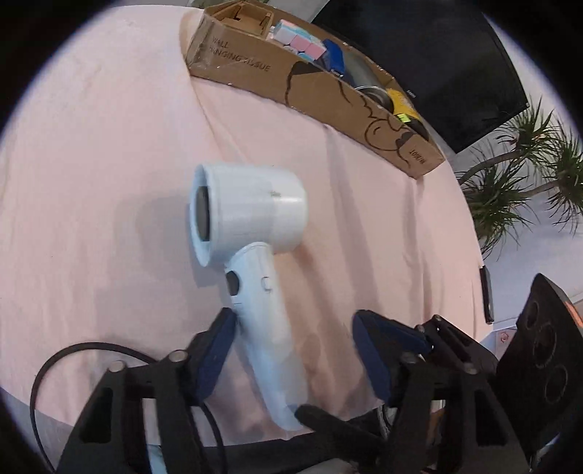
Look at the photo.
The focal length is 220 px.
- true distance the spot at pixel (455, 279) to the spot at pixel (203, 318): 45.6 cm.
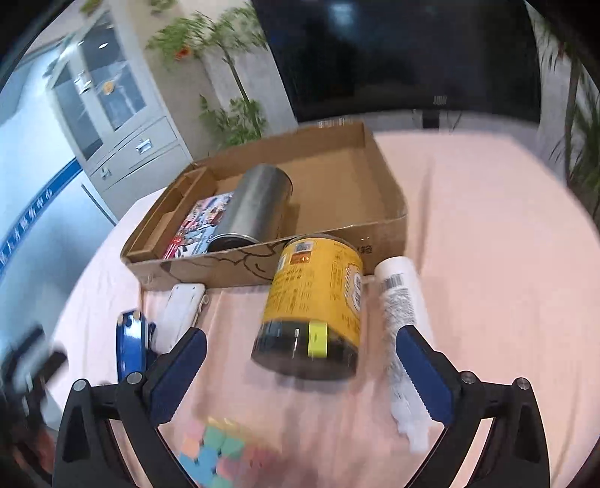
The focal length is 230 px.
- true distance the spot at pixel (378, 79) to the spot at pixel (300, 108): 32.5 cm.
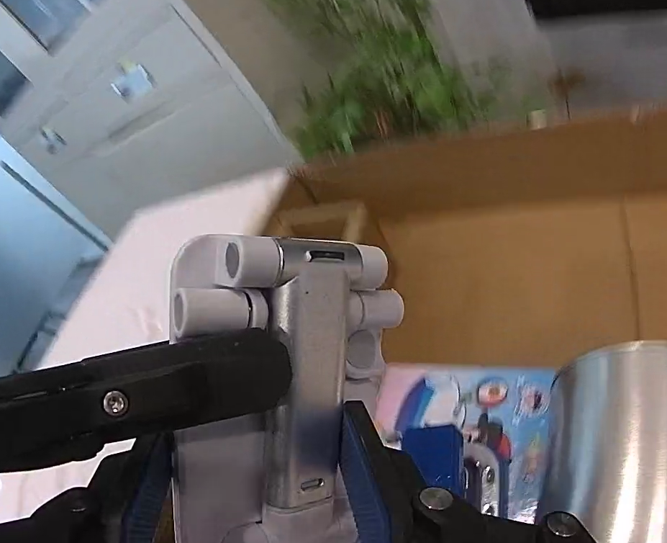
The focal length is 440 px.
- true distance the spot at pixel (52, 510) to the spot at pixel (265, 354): 5.7 cm.
